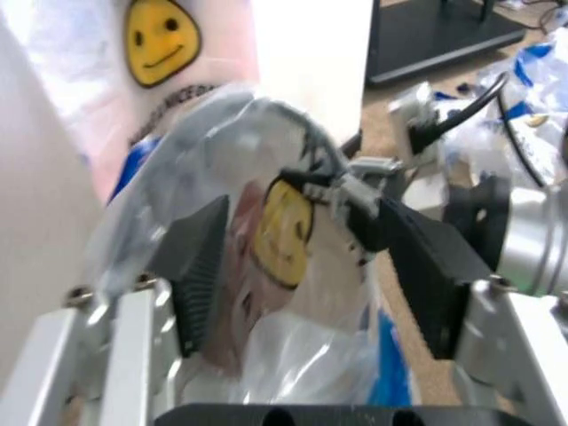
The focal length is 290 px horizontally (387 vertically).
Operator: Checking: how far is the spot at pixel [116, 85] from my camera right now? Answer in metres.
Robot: 0.337 metres
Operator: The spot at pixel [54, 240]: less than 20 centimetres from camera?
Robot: No
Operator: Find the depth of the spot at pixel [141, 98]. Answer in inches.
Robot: 14.7 inches
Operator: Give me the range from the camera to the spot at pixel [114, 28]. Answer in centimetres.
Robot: 32.5 centimetres
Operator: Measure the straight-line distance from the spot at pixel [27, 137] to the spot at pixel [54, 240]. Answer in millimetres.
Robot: 121 millimetres
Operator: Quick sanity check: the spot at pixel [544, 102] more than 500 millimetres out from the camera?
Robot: Yes
